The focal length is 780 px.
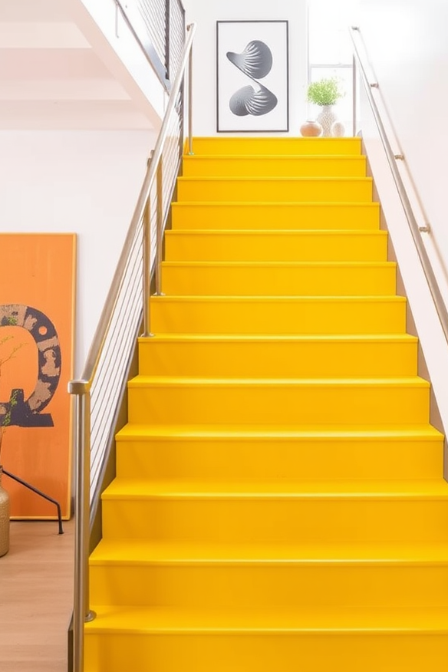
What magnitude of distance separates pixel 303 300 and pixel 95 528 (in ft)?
5.23

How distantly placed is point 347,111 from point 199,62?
64.7 inches

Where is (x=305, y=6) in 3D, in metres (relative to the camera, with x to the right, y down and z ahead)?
(0.84, -3.41, 7.78)

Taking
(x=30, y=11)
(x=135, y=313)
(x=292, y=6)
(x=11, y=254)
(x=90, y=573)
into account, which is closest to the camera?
(x=90, y=573)

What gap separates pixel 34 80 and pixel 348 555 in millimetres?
3681

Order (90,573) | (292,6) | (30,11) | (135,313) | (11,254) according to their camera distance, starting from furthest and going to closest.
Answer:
(292,6) → (11,254) → (135,313) → (30,11) → (90,573)

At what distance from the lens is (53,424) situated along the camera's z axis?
6.04m

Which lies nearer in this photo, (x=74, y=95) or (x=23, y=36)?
(x=23, y=36)

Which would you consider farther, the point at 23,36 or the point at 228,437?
the point at 23,36

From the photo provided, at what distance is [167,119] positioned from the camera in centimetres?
398

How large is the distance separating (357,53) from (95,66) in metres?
1.84

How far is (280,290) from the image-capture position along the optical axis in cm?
428

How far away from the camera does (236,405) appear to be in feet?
11.7

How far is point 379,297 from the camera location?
4.08 meters

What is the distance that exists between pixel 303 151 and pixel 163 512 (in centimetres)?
319

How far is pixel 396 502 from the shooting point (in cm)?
309

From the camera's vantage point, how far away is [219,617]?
286 centimetres

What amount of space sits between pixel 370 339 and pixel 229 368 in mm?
694

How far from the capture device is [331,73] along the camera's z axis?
7.96 m

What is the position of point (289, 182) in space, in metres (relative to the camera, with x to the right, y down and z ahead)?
(0.42, -0.99, 4.95)

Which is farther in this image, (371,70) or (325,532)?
(371,70)

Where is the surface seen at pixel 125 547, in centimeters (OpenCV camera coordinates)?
(-37, 79, 306)

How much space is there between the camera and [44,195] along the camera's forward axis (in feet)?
20.4
